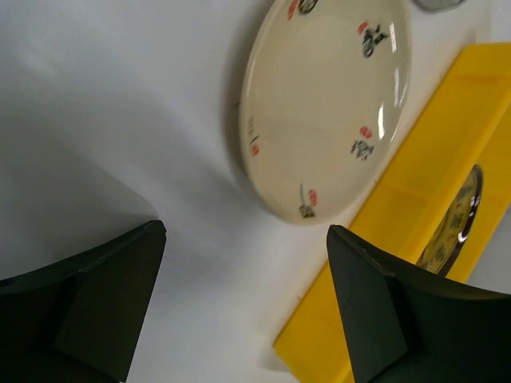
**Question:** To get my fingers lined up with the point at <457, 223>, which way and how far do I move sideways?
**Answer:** Right 24.2 centimetres.

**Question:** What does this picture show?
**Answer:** A cream plate with small red and dark motifs lies on a pale surface beside a yellow container, with two dark gripper fingers in the foreground.

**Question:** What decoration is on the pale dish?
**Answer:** Small red and dark motifs

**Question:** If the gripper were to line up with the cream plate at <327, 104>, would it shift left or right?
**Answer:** Right.

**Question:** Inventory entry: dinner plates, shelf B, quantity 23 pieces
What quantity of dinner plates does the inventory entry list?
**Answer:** 23 pieces

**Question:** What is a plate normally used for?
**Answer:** It is used for serving and eating food.

